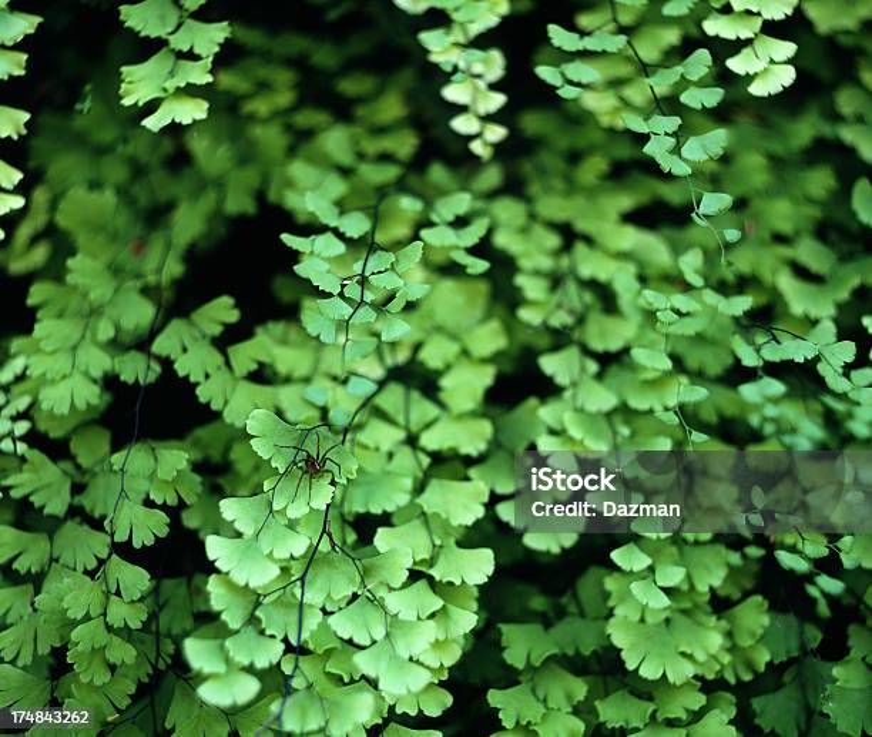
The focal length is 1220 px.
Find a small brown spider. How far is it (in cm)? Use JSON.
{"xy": [312, 465], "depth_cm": 38.8}
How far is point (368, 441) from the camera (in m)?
0.44
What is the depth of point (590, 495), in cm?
43.9
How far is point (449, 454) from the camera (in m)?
0.46
